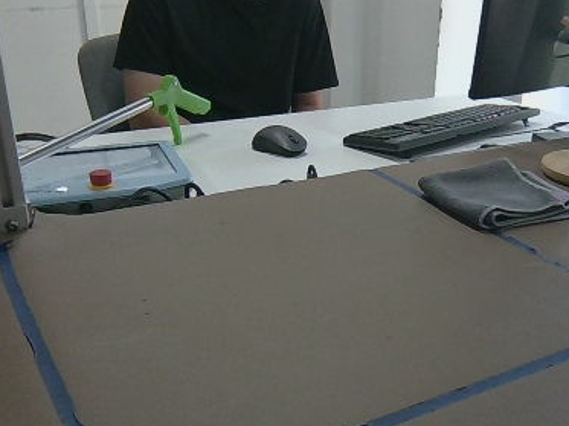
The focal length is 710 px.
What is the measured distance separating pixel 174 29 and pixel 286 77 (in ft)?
0.93

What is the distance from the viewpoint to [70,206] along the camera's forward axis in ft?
3.12

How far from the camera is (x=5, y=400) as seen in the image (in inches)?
16.13

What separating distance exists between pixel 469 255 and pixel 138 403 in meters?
0.32

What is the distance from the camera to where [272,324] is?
48.9 centimetres

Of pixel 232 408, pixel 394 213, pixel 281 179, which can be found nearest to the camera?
pixel 232 408

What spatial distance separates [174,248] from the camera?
2.009ft

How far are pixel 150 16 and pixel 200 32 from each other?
11.3 cm

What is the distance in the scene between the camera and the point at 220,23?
1684mm

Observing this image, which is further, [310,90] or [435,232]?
[310,90]

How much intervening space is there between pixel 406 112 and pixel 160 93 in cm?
59.0

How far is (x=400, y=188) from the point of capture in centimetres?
76.1

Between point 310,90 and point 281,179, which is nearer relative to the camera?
point 281,179

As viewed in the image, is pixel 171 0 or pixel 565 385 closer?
pixel 565 385

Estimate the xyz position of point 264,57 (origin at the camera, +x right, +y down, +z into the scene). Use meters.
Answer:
(-0.045, -0.368, 1.729)

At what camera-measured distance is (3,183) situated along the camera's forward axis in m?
0.62

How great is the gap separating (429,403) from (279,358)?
0.10 meters

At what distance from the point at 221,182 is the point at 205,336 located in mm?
659

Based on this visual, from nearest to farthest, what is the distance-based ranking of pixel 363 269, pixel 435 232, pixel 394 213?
pixel 363 269 < pixel 435 232 < pixel 394 213

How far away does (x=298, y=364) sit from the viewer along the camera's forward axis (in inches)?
17.33

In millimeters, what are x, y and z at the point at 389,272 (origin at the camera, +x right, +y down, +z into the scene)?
(84, 48, 564)

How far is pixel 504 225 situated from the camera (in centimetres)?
65.0

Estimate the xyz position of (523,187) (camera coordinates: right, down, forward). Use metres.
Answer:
(0.248, -0.028, 0.722)
